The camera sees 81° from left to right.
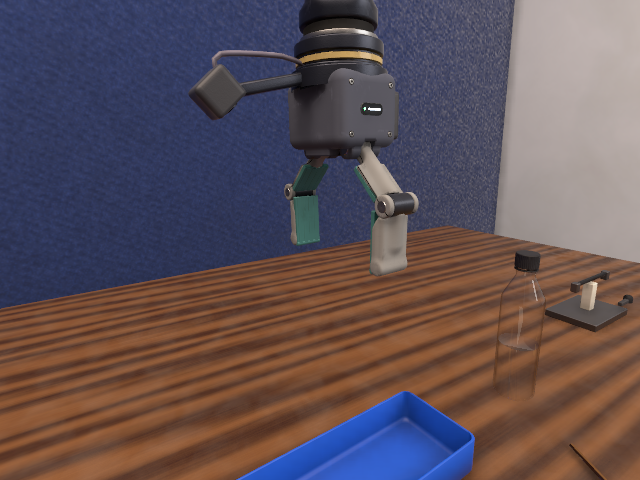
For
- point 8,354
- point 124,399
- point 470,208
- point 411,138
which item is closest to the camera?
point 124,399

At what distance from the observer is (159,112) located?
0.993 m

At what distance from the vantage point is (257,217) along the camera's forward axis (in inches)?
47.13

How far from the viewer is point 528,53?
161.9 cm

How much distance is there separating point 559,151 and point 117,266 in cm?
171.0

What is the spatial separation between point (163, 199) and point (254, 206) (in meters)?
0.270

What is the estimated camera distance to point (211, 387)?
21.53 inches

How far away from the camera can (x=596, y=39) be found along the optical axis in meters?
1.404

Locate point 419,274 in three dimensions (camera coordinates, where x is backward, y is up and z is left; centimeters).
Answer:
(-100.1, -9.2, -26.6)

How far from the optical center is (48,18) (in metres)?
0.841

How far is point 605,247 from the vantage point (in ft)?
4.852

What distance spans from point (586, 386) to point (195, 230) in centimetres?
96.8

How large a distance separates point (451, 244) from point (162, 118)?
984mm

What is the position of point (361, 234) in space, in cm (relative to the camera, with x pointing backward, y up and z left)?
(-143.5, 2.1, -15.9)

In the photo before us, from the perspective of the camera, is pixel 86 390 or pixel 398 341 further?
pixel 398 341

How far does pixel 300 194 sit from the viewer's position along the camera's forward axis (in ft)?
1.097

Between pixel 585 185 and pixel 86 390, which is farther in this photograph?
pixel 585 185

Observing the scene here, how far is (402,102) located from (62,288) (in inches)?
49.32

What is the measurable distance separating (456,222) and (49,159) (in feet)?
4.982

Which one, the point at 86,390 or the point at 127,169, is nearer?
the point at 86,390

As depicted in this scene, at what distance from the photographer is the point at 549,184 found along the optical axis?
1.624 m

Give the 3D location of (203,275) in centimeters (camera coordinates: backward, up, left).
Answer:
(-103.9, -9.9, 32.4)

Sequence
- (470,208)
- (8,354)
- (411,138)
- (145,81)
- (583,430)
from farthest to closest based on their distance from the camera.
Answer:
(470,208) > (411,138) > (145,81) > (8,354) > (583,430)
